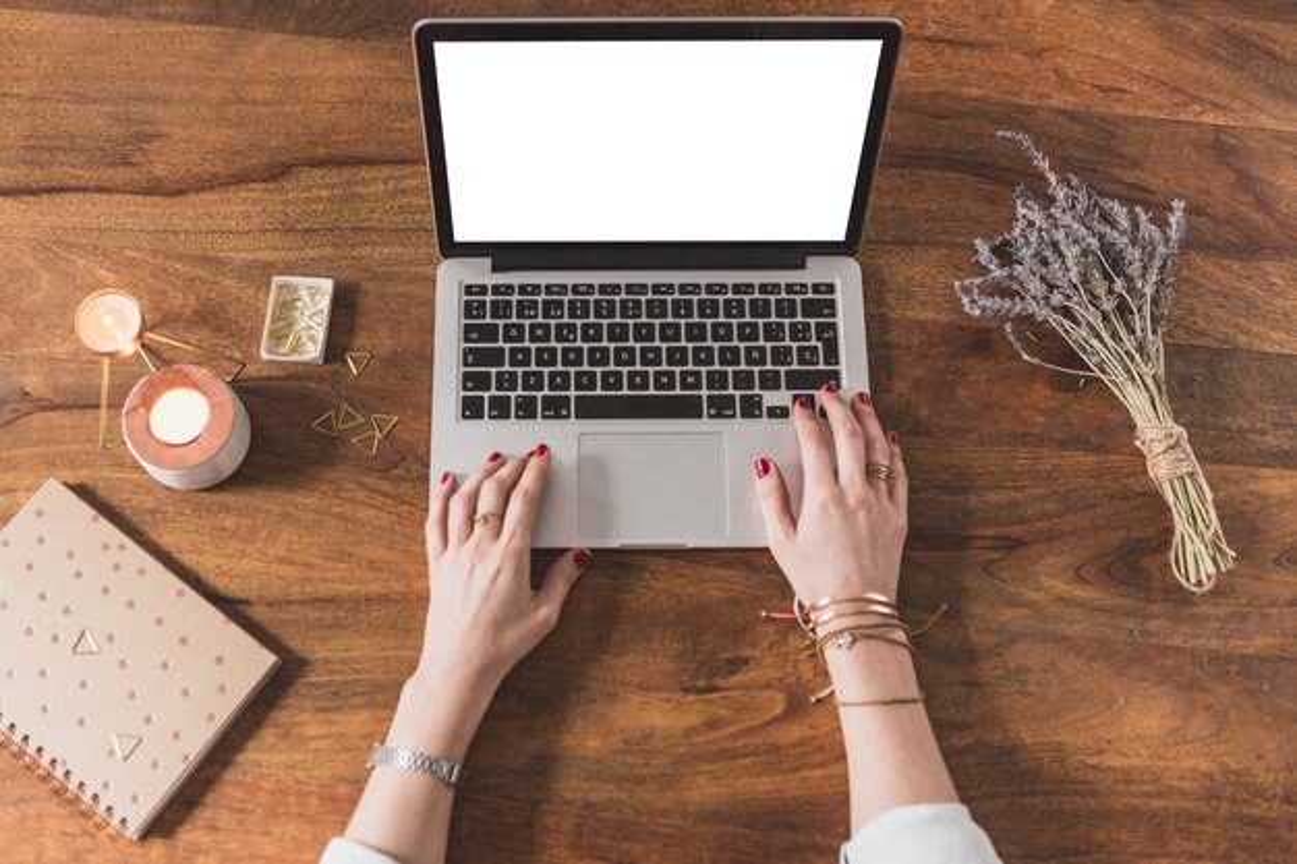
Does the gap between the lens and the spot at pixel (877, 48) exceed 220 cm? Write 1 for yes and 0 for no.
0
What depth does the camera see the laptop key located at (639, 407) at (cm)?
~115.0 cm.
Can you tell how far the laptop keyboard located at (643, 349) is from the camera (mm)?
~1163 mm.
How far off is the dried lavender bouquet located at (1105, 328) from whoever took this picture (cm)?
~115.4 cm.
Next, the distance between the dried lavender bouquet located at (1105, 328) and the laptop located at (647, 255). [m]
~0.334 m.
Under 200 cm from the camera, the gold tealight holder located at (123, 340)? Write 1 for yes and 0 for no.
1
